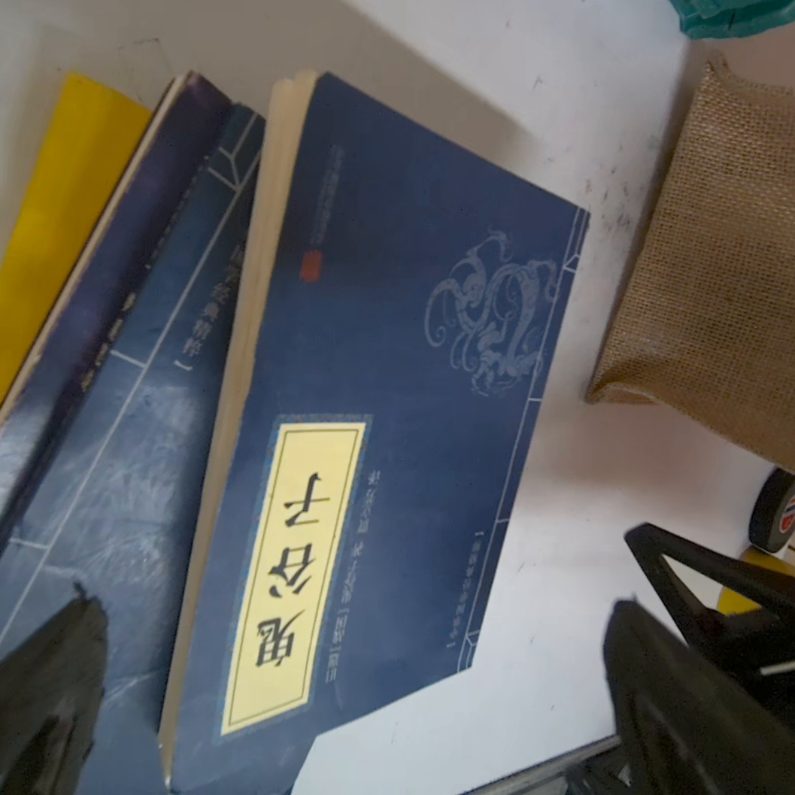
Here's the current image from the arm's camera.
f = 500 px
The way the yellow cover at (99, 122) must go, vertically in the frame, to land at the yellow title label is down.
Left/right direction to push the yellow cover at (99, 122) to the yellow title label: right.
